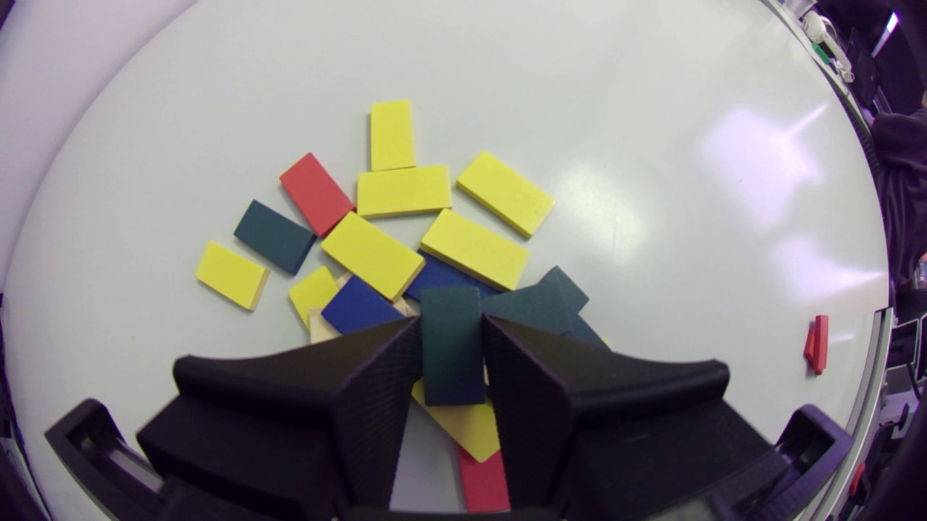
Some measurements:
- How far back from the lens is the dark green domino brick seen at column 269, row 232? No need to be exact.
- About 138mm.
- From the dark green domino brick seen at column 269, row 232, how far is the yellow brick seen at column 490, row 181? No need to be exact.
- I get 106mm.
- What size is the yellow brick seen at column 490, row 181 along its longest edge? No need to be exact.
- Somewhere around 41mm.
